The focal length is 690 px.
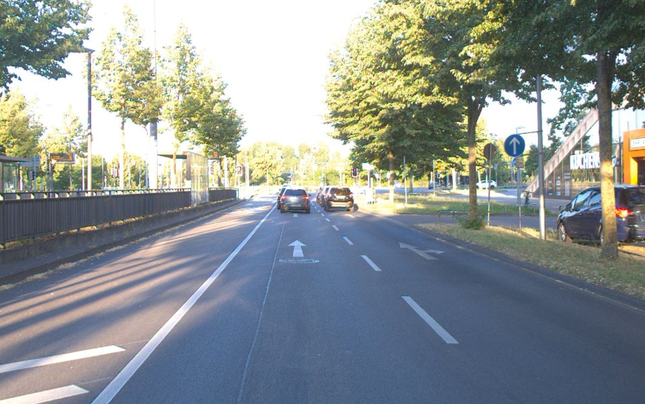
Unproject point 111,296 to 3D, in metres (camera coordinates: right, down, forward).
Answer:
(-2.99, 1.26, 9.63)

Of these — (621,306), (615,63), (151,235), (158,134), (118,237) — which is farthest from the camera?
(158,134)

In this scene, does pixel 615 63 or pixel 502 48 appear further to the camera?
pixel 502 48

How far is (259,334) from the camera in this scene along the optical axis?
719 centimetres

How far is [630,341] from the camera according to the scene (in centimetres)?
715

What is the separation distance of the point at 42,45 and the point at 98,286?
5.27 meters

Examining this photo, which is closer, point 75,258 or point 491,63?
point 75,258

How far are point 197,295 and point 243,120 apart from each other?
43564 mm

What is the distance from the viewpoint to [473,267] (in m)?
13.8

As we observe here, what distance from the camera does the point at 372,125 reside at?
42.0 m

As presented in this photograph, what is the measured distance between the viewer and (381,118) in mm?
41222

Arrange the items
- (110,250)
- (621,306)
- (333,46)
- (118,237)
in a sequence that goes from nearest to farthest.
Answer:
(621,306)
(110,250)
(118,237)
(333,46)

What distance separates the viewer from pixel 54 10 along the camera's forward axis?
1292cm

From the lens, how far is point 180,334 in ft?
23.3

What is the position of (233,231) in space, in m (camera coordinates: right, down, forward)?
(-3.11, 0.96, 23.76)

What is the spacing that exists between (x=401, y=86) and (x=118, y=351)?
1693cm

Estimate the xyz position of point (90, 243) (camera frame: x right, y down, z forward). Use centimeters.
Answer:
(-561, 96, 1641)

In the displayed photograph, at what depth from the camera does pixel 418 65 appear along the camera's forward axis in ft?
74.8

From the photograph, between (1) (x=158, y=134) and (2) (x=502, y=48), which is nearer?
(2) (x=502, y=48)

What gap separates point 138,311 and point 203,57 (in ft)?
84.1

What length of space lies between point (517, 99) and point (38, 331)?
724 inches

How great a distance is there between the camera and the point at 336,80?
146 ft

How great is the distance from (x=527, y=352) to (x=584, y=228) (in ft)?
42.8
